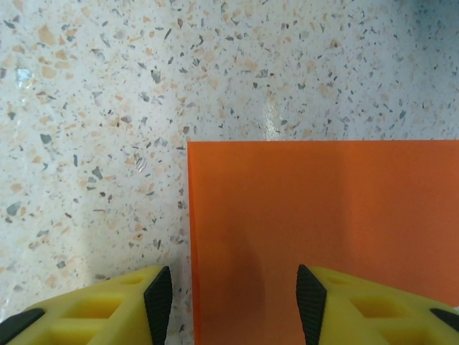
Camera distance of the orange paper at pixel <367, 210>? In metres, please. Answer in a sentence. I'd say 0.135 m.
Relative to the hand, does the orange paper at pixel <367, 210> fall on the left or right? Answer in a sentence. The answer is right.
